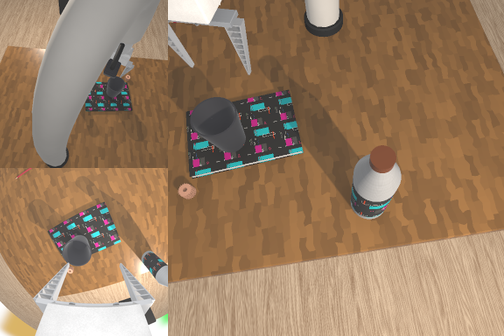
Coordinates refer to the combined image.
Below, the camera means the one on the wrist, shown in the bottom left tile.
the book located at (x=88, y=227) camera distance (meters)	0.297
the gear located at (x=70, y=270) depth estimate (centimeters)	36.3
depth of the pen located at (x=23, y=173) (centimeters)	22.1
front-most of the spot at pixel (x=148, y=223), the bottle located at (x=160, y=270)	bottle located at (x=160, y=270)
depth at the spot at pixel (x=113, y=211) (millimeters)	278
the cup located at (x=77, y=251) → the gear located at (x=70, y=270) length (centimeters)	9.1
